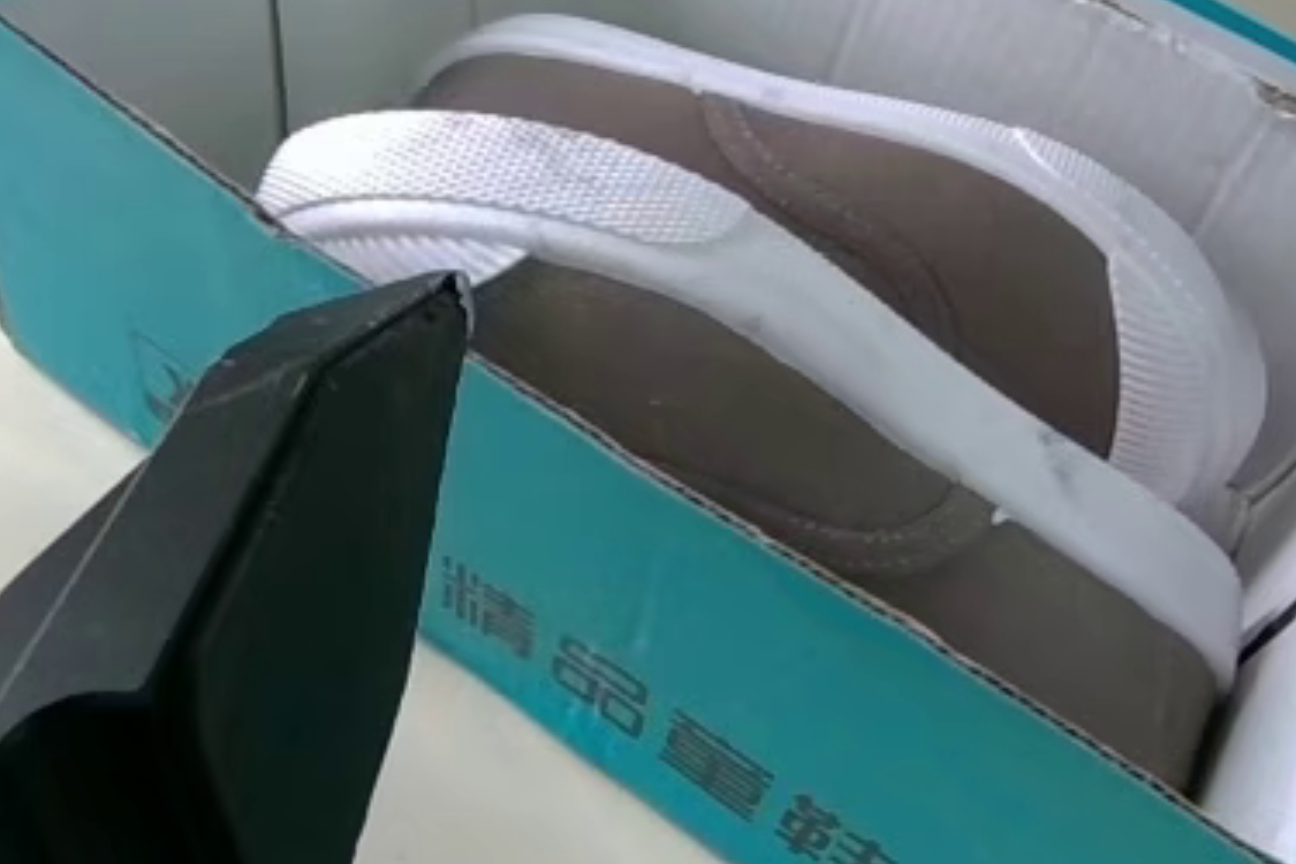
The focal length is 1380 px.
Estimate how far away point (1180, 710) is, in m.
0.186
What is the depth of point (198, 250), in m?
0.171
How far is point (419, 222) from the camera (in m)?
0.173
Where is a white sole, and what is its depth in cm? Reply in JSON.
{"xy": [388, 191], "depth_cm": 17.4}
